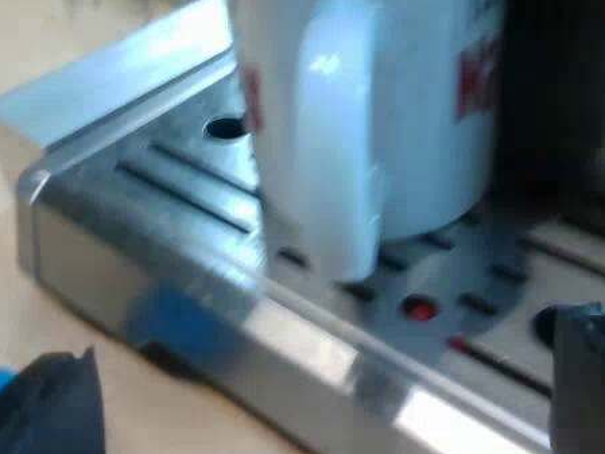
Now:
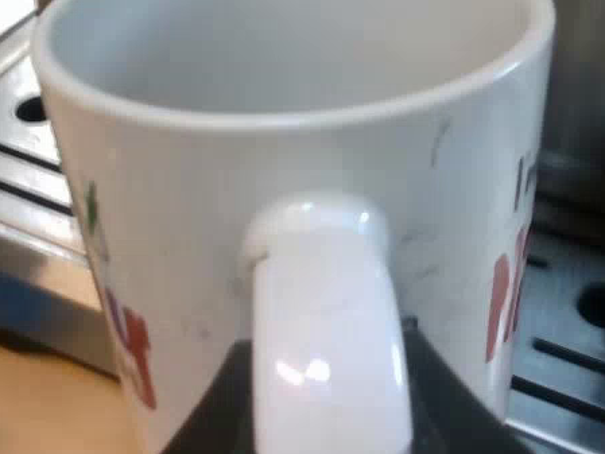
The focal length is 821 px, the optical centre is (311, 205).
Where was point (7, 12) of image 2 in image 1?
[217, 39]
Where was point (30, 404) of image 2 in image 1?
[173, 430]
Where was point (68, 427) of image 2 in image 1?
out of view
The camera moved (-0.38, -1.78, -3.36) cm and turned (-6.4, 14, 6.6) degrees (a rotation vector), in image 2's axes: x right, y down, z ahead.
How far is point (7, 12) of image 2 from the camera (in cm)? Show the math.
Match in image 1: (217, 39)
Lens distortion: small
With the camera's turn undone = (217, 39) rotated by (6.4, -14, -6.6) degrees = (-29, -48)
Disparity in y = -48 - 12 = -60 px
Pixels from centre = -48 - 205 = -253 px
Depth = (focal length × move down - pixels from centre × move ahead) / disparity = (821 × (-1.78) - (-253) × (-3.36)) / (-60) = (-1461.38 - 850.08) / (-60) = -2311.46 / (-60) = 38.5 cm
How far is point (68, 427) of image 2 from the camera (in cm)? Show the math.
Match in image 1: out of view, so can't triangulate
Depth by eye ≈ 29.0 cm
